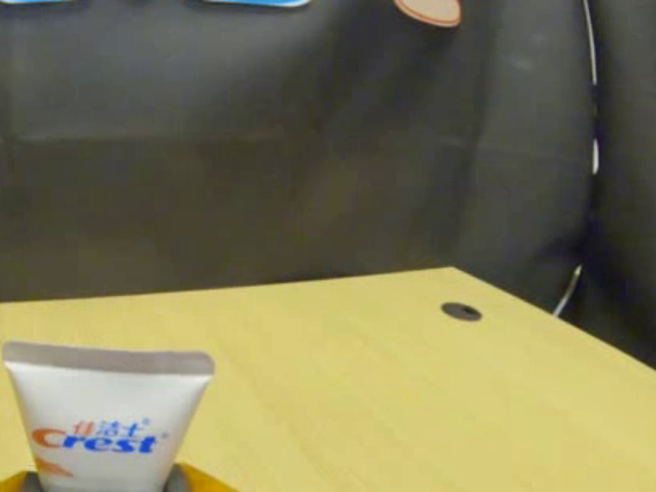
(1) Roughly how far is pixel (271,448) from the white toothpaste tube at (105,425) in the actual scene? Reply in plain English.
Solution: 10.2 in
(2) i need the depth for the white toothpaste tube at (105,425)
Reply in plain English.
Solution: I'd estimate 4.3 in.
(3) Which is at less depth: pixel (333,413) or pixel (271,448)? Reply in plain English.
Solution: Pixel (271,448) is the nearer one.
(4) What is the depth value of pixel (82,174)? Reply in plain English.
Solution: The depth is 21.1 in.
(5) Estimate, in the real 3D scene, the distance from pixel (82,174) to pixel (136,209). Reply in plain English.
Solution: Just about 3.3 in.
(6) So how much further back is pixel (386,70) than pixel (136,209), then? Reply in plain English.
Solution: 4.2 in.
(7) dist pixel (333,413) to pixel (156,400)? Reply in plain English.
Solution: My estimate is 12.4 in.
